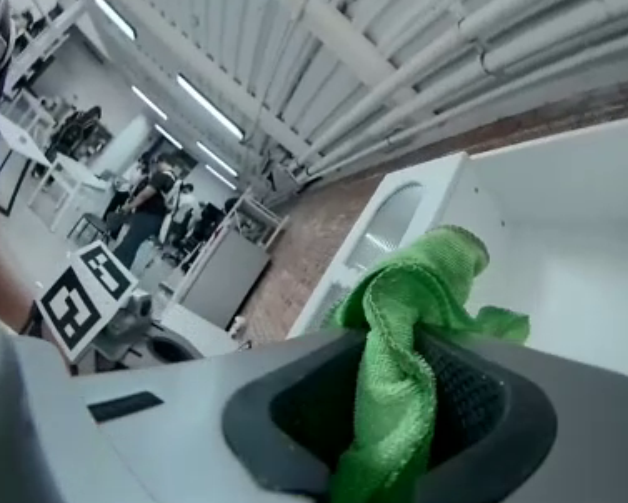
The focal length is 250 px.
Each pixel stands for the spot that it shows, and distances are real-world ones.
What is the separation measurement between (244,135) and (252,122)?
276 mm

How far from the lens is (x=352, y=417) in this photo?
0.325 ft

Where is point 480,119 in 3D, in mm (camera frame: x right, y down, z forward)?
(752, -617, 891)

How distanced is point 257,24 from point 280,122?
4.409 feet

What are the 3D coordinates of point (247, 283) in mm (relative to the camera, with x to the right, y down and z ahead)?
(-684, 335, 2723)

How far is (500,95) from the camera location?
698 mm

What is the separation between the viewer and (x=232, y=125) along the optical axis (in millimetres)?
3173

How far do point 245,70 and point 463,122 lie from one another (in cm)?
253.5

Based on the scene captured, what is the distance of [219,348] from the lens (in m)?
1.847

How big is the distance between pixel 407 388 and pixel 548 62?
1096 millimetres

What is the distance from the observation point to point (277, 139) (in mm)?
3112

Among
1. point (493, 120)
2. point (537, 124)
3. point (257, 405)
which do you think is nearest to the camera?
point (257, 405)

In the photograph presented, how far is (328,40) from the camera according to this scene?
124.9 cm

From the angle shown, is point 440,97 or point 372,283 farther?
point 440,97

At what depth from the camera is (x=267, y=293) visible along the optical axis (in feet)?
7.563

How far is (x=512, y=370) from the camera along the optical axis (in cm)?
5.5

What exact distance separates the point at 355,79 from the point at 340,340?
205.8 centimetres

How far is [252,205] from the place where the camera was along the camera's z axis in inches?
122.46

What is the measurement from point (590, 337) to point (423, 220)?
36.2 centimetres

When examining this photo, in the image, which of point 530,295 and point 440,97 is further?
point 440,97

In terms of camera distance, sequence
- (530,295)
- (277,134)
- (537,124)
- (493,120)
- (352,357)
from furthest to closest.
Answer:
(277,134) → (493,120) → (537,124) → (530,295) → (352,357)

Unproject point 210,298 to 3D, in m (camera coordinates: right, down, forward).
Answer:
(-1.016, 0.471, 2.580)

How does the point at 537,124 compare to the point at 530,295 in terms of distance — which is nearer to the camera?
the point at 530,295
